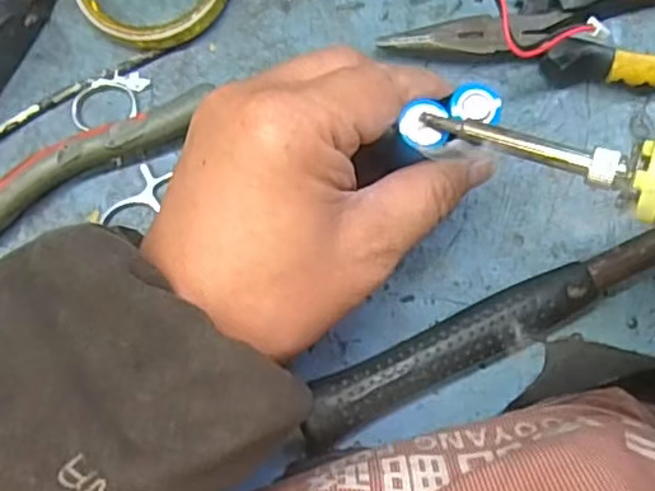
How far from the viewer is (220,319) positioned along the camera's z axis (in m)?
0.225

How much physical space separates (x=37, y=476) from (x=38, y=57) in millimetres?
195

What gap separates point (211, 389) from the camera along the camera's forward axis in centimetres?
21.6

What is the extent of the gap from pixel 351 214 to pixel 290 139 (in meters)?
0.035

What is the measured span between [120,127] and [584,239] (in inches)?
7.87

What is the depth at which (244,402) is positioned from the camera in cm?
22.1

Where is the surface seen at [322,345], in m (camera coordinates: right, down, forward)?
(-0.002, 0.041, 0.302)

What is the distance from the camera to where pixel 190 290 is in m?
0.226

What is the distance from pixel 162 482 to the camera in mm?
213

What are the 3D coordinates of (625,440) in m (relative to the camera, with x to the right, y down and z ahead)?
(0.093, 0.061, 0.229)

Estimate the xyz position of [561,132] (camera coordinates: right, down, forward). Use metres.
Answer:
(0.103, -0.049, 0.314)

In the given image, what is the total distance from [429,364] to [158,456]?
11.3 centimetres

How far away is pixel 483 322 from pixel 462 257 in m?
0.034

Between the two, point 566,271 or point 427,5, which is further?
point 427,5

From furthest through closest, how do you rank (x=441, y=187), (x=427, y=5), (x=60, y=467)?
(x=427, y=5) > (x=441, y=187) > (x=60, y=467)

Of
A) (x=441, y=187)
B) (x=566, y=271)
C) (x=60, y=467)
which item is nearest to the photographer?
(x=60, y=467)

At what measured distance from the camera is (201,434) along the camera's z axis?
216mm

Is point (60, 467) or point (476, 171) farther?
point (476, 171)

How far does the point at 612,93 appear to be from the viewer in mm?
315

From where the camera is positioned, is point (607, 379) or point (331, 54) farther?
point (607, 379)

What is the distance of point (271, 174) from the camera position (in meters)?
0.215

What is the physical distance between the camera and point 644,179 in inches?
8.30

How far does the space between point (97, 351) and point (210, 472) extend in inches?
1.92
